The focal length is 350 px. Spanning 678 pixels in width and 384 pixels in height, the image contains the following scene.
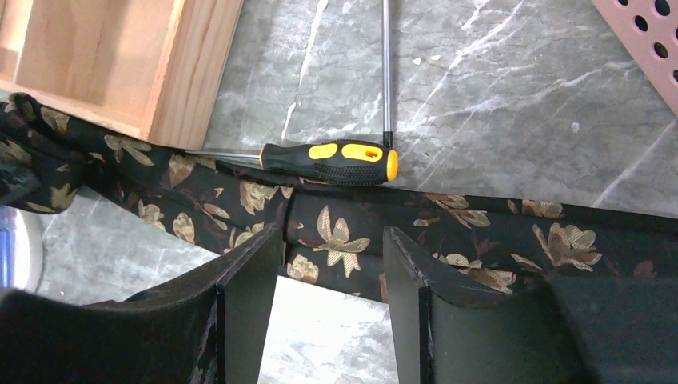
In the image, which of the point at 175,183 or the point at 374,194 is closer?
the point at 374,194

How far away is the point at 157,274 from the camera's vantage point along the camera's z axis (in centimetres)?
25.5

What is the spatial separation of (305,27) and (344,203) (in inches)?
4.63

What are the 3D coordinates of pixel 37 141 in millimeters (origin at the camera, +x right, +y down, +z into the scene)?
(-189, -30, 211)

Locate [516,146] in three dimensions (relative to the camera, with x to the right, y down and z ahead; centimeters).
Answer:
(9.5, -2.5, 19.1)

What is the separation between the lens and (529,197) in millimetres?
189

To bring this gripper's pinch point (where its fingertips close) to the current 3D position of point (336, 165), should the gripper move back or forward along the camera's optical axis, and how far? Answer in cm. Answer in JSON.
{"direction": "forward", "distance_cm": 4.4}

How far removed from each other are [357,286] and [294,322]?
5.3 centimetres

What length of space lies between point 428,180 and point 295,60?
0.115 metres

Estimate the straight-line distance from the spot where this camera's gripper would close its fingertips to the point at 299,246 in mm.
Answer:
73

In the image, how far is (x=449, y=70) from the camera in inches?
7.87

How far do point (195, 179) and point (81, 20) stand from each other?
14.8cm

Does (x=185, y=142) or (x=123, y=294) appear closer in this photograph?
(x=185, y=142)

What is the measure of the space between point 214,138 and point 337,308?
0.142 metres

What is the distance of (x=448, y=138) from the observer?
0.200 metres

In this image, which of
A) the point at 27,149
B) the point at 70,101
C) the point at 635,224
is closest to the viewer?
the point at 635,224

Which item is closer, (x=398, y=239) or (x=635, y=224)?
(x=398, y=239)

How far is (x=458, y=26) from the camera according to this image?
19.8 cm

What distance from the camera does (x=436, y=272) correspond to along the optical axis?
9.1 centimetres

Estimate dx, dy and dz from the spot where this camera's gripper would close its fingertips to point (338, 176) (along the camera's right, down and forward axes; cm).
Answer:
(0.2, -2.7, 4.6)

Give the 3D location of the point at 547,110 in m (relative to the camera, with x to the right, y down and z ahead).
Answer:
(0.110, -0.044, 0.187)

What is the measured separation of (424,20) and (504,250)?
139 millimetres

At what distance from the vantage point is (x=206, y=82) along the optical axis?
227 millimetres

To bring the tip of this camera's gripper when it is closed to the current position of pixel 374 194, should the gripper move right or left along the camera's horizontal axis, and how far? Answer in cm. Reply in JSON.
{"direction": "right", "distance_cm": 2.3}

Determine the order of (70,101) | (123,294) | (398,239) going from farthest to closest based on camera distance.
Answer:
(123,294)
(70,101)
(398,239)

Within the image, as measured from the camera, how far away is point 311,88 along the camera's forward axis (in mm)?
222

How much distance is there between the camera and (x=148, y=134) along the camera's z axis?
197mm
